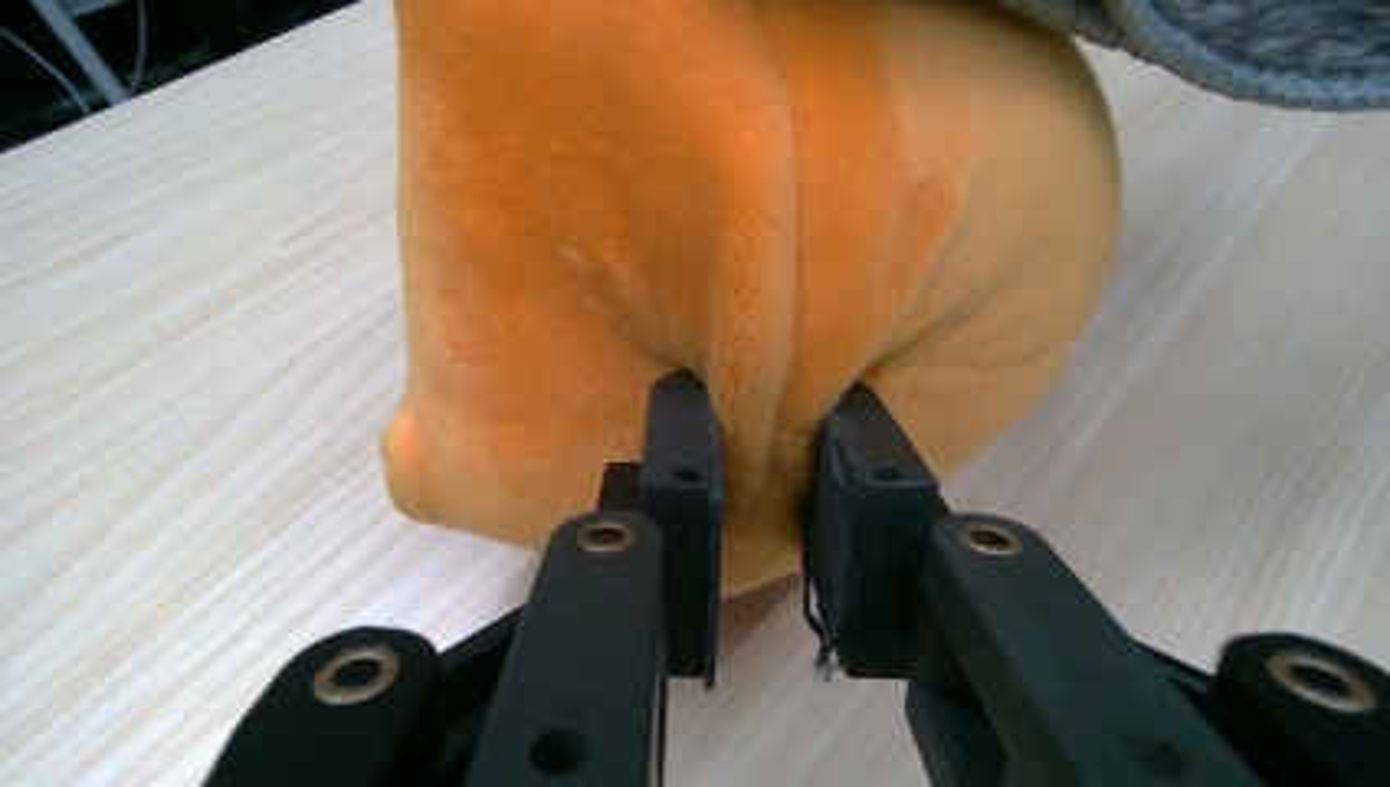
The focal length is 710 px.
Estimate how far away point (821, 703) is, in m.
0.140
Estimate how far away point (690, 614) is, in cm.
7.9
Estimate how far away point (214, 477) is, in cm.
18.8
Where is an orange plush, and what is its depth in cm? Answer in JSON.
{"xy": [775, 195], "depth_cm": 10.2}
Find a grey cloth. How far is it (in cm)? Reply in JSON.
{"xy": [1286, 54], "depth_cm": 10.9}
